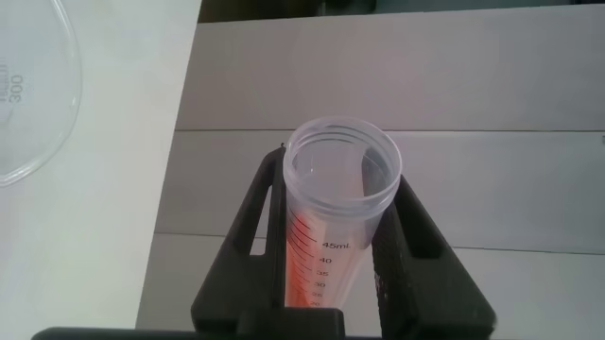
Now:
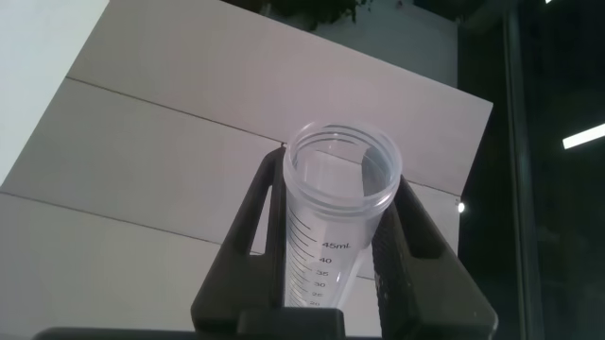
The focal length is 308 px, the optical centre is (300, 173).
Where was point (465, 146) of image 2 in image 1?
[597, 69]
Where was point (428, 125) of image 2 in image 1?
[535, 60]
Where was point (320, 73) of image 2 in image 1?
[390, 49]
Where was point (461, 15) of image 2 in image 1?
out of view
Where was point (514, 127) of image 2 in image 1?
out of view
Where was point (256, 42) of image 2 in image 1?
[319, 44]
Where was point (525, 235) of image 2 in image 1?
out of view
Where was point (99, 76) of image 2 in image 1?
[201, 121]
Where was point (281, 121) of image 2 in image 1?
[363, 110]
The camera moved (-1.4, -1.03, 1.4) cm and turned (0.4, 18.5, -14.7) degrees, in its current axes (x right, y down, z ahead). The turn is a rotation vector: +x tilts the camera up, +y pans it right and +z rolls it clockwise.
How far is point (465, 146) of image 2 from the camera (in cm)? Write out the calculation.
Match in image 1: (597, 69)
Lens distortion: small
Without the rotation = (597, 69) rotated by (-0.4, -18.5, 14.7) degrees = (459, 144)
Shift in x = 459 − 465 = -6 px, too small to triangulate
Depth by eye ≈ 127.1 cm
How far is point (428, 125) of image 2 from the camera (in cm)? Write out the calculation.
Match in image 1: (535, 60)
Lens distortion: small
Without the rotation = (535, 60) rotated by (-0.4, -18.5, 14.7) degrees = (422, 122)
Shift in x = 422 − 428 = -6 px, too small to triangulate
Depth by eye ≈ 123.0 cm
